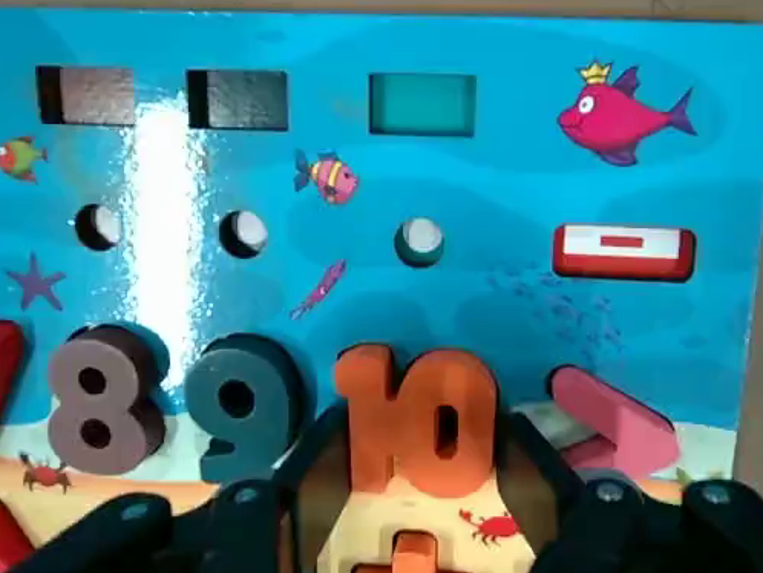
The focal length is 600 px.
> What left-right shift would put the TCP in line with the printed pink fish at pixel <333, 176>?
a: left by 0.9 inches
b: right by 0.9 inches
a
